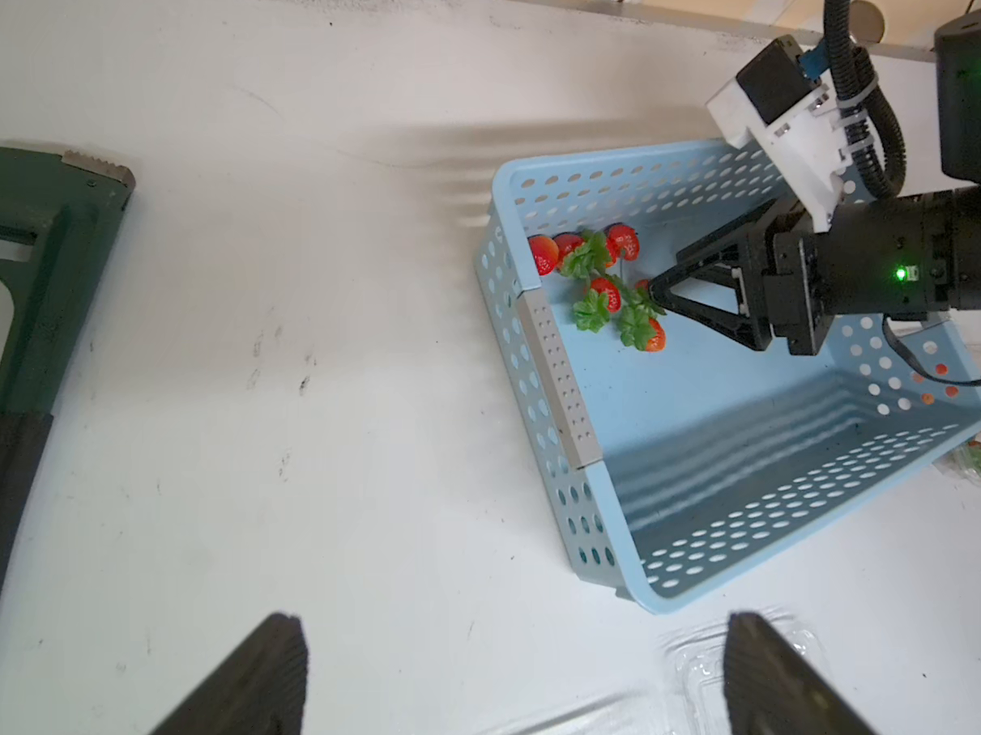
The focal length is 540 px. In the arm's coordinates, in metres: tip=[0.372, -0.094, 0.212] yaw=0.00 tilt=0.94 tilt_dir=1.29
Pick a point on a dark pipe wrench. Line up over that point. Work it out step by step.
Dark pipe wrench: pixel (18, 320)
Going straight down, the gripper lands at: (368, 607)
Gap right in the picture ≈ -0.165 m
Gap up in the picture ≈ 0.109 m
Picture right, in the arm's axes = (cos(yaw), sin(yaw)) = (cos(0.00), sin(0.00)) = (1.000, 0.000)
Picture up, in the arm's axes = (-sin(yaw), cos(yaw)) = (0.000, 1.000)
Move = gap right × picture right + gap up × picture up = -0.165 × (1.000, 0.000) + 0.109 × (0.000, 1.000) = (-0.165, 0.109) m
New position = tip + move = (0.372, -0.094) + (-0.165, 0.109) = (0.207, 0.015) m
Distance to move = √((-0.165)² + 0.109²) = 0.198 m
Lined up before the move (within 0.02 m)? 0.198 ≥ 0.02, so no
